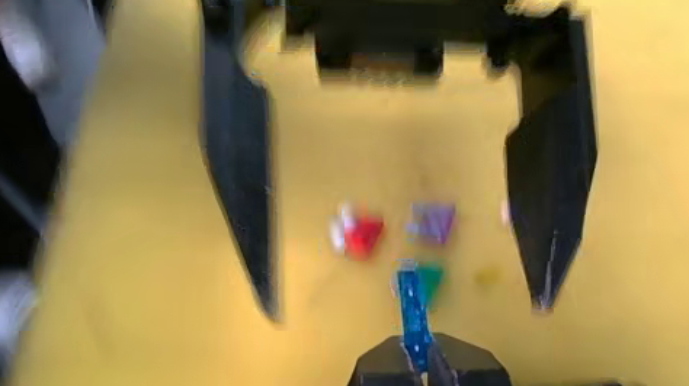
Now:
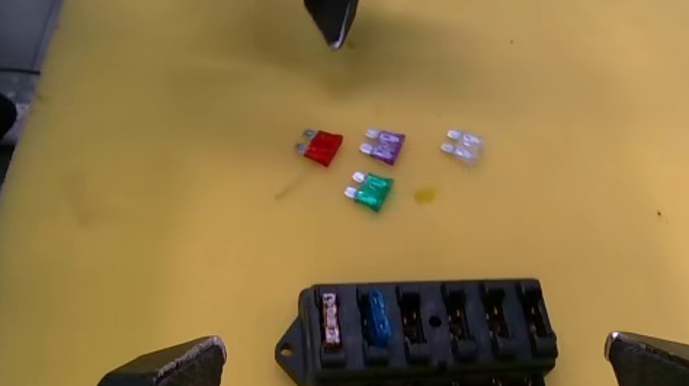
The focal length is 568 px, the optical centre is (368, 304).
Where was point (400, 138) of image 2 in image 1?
[450, 210]
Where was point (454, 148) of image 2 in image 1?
hidden
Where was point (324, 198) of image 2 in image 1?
[369, 297]
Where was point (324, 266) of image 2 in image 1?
hidden
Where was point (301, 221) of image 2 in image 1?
[345, 329]
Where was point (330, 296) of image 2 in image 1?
out of view
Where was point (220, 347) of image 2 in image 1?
on the gripper
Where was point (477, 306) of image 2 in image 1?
out of view
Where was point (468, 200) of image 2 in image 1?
hidden
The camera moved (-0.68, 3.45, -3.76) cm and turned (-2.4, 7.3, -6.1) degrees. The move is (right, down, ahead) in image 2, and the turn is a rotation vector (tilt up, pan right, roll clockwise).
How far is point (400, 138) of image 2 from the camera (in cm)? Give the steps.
In image 1: (450, 210)
Lens distortion: small
With the camera's turn undone = (450, 210) rotated by (2.4, -7.3, 6.1) degrees = (388, 192)
Parallax in y = 192 - 138 = 54 px
Pixels from centre = 192 - 304 = -112 px
Depth = (focal length · move down - pixels from centre · move ahead) / parallax = (568 · 3.45 - (-112) · (-3.76)) / 54 = (1959.6 - 421.12) / 54 = 1538.48 / 54 = 28.5 cm
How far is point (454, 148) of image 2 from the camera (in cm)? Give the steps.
In image 1: hidden, so can't triangulate
Depth ≈ 28.1 cm
